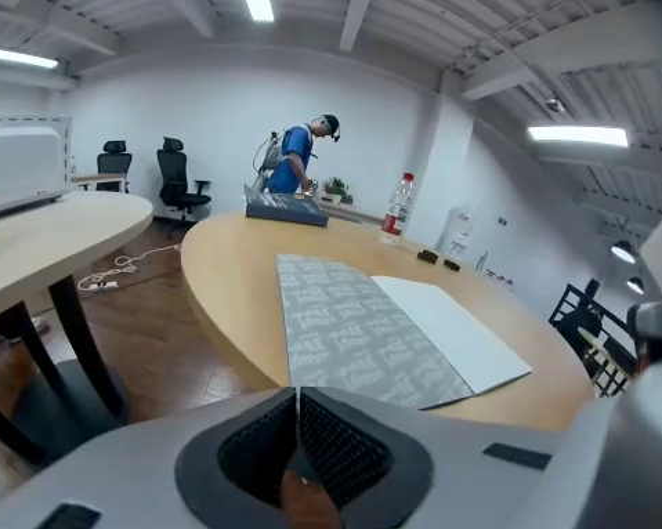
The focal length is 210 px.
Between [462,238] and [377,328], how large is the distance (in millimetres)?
3311

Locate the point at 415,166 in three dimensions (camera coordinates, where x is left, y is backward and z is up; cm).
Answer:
(-118.2, -276.6, 135.8)

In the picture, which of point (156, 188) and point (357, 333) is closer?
point (357, 333)

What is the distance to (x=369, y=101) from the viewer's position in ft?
7.733

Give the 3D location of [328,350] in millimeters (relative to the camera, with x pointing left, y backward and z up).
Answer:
(1, -151, -65)

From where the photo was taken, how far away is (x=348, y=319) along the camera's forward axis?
19.8 cm

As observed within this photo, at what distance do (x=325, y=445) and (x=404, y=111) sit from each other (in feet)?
10.892

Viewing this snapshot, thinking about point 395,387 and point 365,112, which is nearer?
point 395,387

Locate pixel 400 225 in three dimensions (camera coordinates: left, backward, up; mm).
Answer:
(-217, -655, 122)

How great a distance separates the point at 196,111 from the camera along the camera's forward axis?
6.815 ft

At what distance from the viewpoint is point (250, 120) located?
2266 millimetres

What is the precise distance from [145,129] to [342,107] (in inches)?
105.05

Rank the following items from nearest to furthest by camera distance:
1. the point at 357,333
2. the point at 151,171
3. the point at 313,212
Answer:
the point at 357,333 < the point at 313,212 < the point at 151,171

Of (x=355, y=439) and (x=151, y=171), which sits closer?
(x=355, y=439)

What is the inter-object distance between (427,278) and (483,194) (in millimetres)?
3559

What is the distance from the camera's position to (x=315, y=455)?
78 mm

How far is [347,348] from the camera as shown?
0.518ft

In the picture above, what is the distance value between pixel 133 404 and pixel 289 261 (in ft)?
3.011

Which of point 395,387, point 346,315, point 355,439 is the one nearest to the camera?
point 355,439

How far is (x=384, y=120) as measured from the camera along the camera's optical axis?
8.135 feet

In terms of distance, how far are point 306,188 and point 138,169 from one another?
2.619 metres

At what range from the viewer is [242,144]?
7.748 feet

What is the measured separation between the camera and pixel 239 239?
345mm
